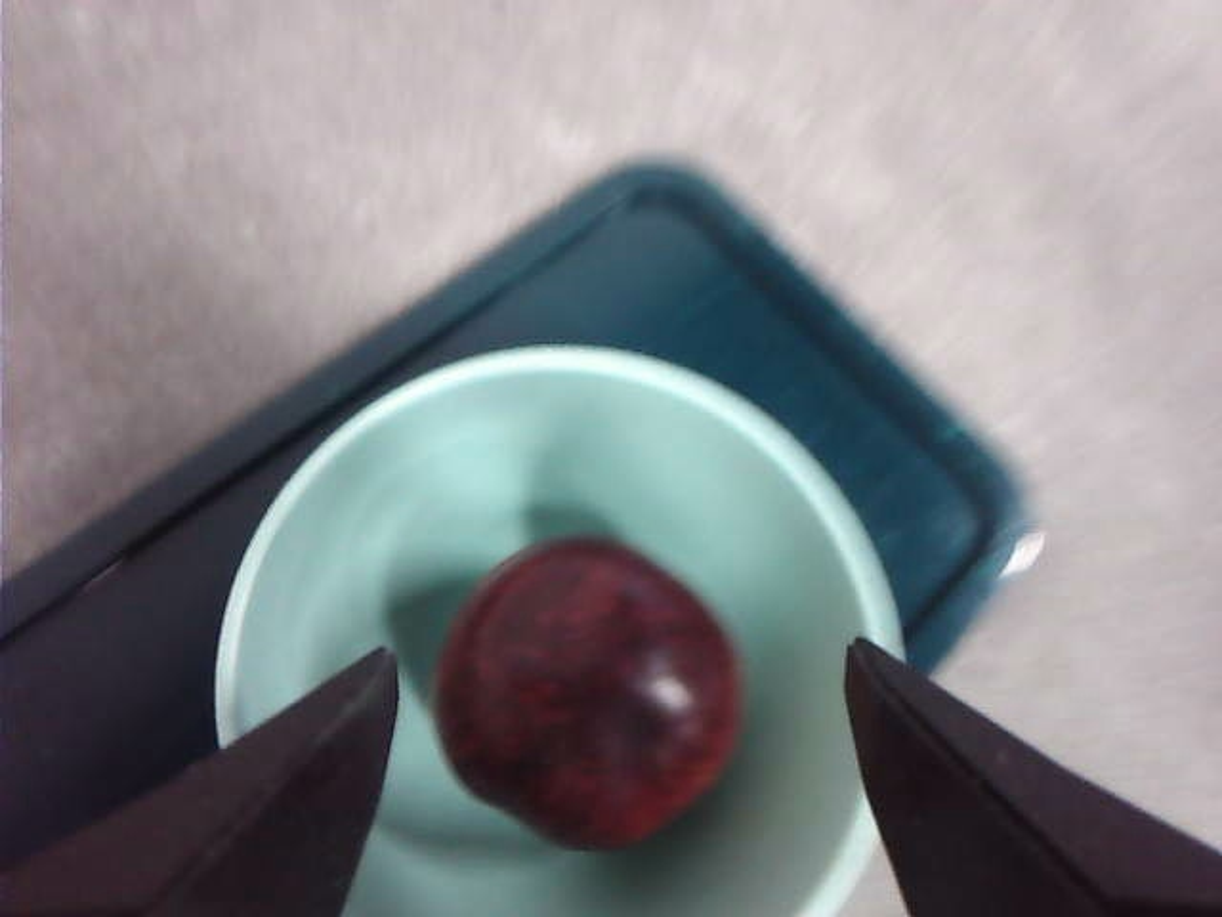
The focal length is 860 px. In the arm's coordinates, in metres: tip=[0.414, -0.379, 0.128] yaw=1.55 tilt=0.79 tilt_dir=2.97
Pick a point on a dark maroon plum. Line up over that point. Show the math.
Dark maroon plum: pixel (589, 694)
Where the gripper would land: (605, 702)
Gap right in the image ≈ -0.003 m
Gap up in the image ≈ 0.001 m
Image right, in the arm's axes = (cos(yaw), sin(yaw)) = (cos(1.55), sin(1.55)) = (0.021, 1.000)
Image up, in the arm's axes = (-sin(yaw), cos(yaw)) = (-1.000, 0.021)
Move = gap right × image right + gap up × image up = -0.003 × (0.021, 1.000) + 0.001 × (-1.000, 0.021) = (-0.001, -0.003) m
Target = tip + move = (0.414, -0.379) + (-0.001, -0.003) = (0.413, -0.382) m
Length of the move = √((-0.001)² + (-0.003)²) = 0.003 m
Lined up already (within 0.02 m)? 0.003 < 0.02, so yes
